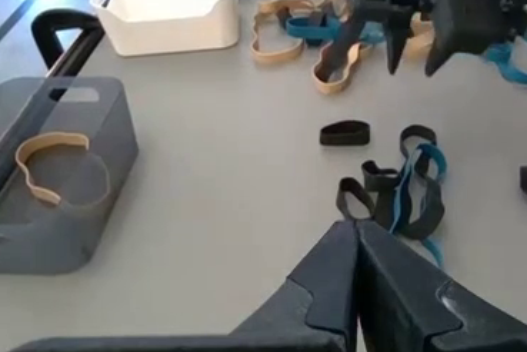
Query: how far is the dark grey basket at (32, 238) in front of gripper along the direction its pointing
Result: 22.5 cm
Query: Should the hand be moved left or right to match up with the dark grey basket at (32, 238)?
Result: left
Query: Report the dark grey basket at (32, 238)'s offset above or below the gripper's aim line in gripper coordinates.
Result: down 12.5 cm
